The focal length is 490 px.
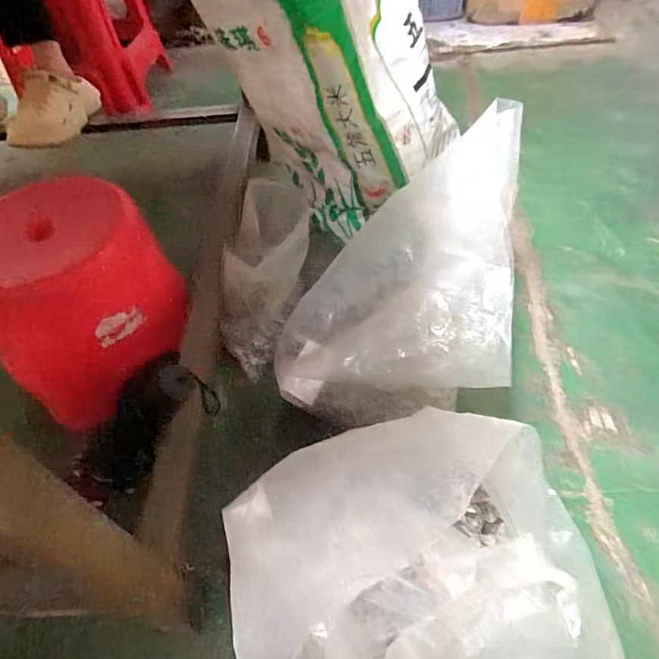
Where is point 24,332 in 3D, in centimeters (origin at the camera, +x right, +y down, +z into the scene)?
(-39.1, 0.4, 62.7)

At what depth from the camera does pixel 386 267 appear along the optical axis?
2.013ft

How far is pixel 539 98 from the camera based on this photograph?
117.7 cm

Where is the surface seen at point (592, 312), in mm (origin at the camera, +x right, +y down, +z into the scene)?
(430, -28, 799)

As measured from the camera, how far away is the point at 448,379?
56.8 cm

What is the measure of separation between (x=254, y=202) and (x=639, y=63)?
1.17 meters

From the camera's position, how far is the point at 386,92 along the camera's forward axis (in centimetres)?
61.8

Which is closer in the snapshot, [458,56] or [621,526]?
[621,526]

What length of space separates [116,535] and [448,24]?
1.63 meters

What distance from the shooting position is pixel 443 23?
1.51 metres

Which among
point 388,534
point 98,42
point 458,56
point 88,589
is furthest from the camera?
point 458,56

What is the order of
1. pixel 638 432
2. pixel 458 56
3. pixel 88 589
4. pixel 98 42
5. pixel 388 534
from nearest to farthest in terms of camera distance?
pixel 388 534
pixel 88 589
pixel 638 432
pixel 98 42
pixel 458 56

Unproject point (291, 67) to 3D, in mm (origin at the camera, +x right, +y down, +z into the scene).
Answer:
(-47, -324, 604)

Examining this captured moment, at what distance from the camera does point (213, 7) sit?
59.5 cm

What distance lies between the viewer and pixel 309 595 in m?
0.29

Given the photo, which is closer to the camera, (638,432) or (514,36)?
(638,432)

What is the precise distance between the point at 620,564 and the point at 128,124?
1209 millimetres

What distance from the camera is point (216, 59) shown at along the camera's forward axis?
1.60 metres

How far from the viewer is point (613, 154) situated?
104.4 centimetres

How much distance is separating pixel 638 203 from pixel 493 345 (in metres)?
0.66

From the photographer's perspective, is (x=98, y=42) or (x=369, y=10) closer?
(x=369, y=10)

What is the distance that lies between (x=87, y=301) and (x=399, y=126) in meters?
0.47

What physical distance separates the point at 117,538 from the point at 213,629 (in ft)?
0.55
